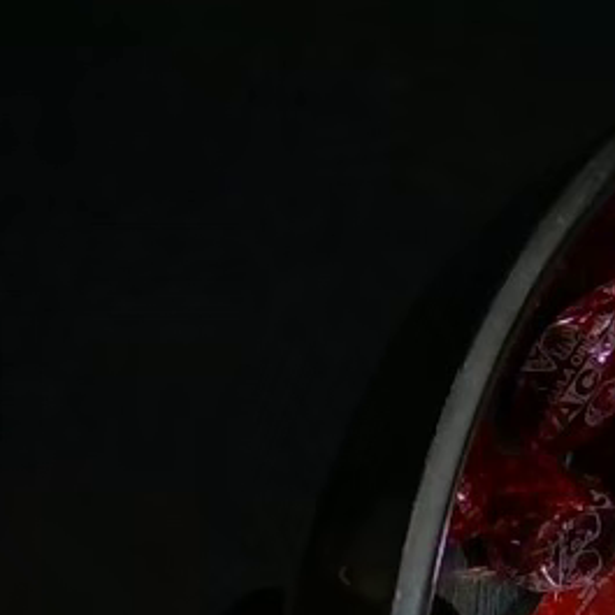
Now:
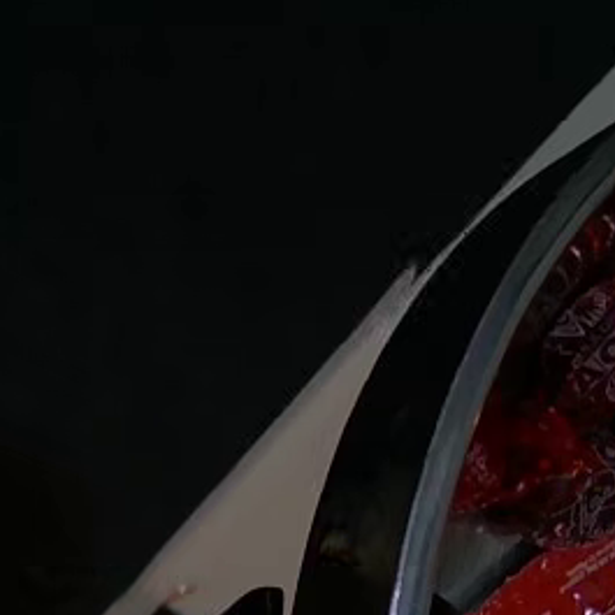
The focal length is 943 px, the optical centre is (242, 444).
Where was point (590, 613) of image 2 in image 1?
moved
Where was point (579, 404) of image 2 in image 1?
moved
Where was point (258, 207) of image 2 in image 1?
out of view
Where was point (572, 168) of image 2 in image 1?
on the gripper
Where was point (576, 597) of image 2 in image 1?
moved
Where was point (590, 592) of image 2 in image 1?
moved
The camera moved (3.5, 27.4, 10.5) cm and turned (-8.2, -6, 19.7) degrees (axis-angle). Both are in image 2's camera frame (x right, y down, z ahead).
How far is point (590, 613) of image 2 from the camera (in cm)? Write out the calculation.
In image 1: it moved, so can't triangulate
Estimated depth: about 15.0 cm
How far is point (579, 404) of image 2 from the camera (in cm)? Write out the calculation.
In image 1: it moved, so can't triangulate
Estimated depth: about 14.1 cm
